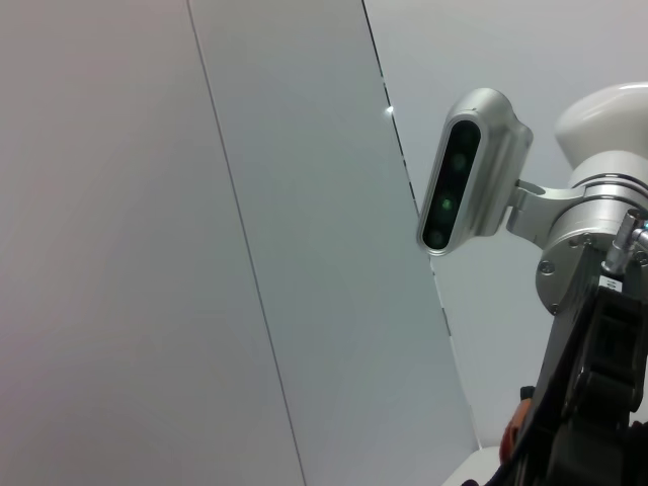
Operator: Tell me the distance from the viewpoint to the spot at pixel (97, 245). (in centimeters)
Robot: about 49.1 cm
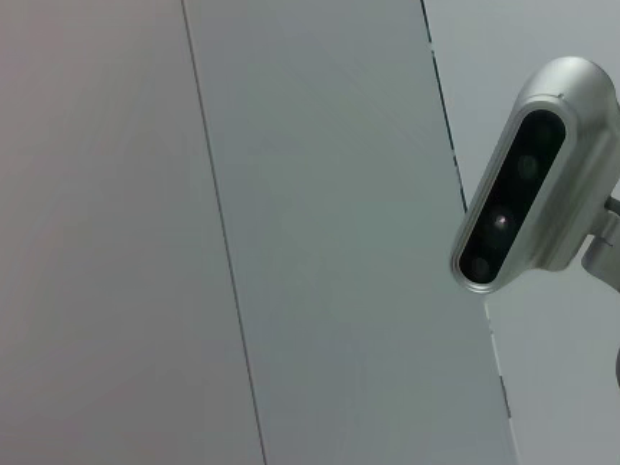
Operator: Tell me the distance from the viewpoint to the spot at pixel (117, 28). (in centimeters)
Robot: about 59.7 cm
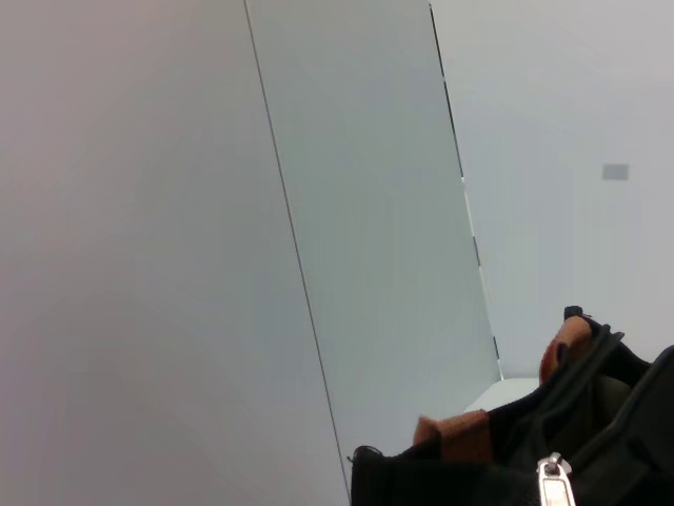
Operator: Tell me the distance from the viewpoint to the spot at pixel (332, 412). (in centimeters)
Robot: about 65.0 cm
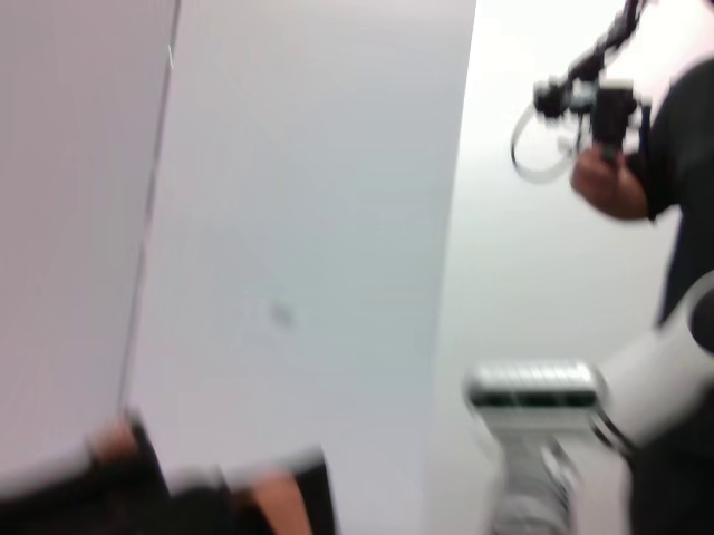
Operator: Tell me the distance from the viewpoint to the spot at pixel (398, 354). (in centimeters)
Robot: about 88.7 cm
